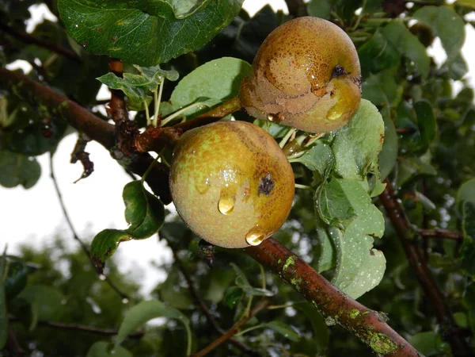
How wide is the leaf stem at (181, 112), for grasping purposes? approx. 0.2 centimetres
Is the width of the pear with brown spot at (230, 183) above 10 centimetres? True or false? false
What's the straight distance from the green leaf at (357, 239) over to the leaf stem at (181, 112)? approx. 9.1 centimetres
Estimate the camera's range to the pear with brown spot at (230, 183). approx. 26.0 centimetres
